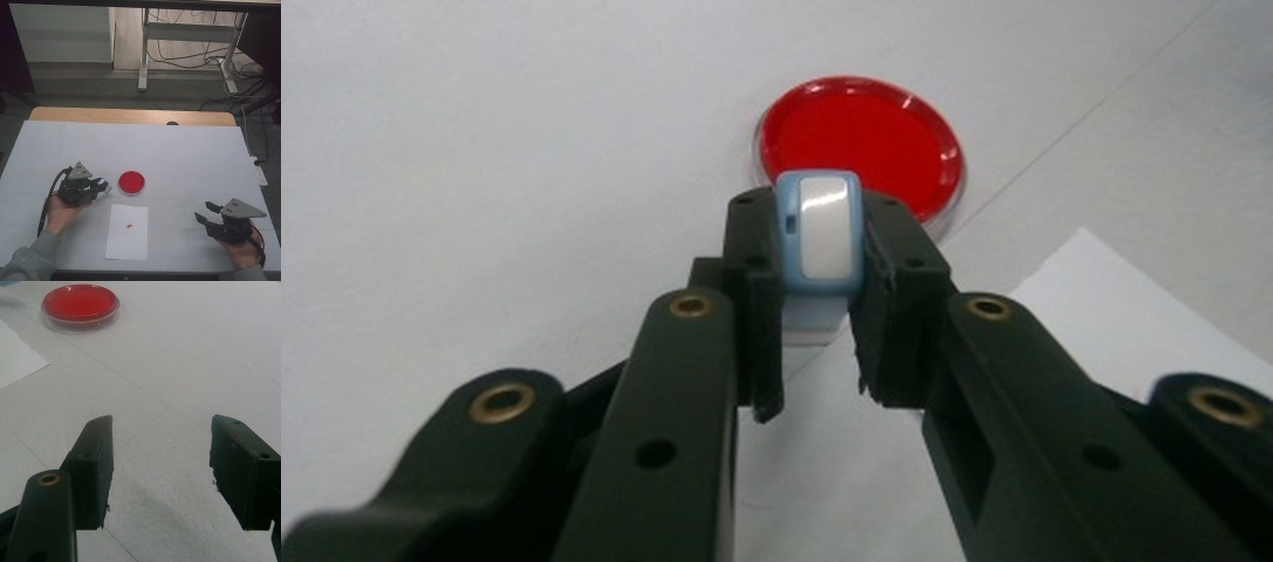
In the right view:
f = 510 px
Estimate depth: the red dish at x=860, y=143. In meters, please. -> Roughly 0.190 meters
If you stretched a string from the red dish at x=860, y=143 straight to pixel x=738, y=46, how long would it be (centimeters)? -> Roughly 8.7 centimeters
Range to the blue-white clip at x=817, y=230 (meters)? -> Roughly 0.101 meters
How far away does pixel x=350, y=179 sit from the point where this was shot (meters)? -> Roughly 0.176 meters
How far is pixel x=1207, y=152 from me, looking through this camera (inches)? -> Roughly 8.8 inches
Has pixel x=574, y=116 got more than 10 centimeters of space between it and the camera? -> Yes
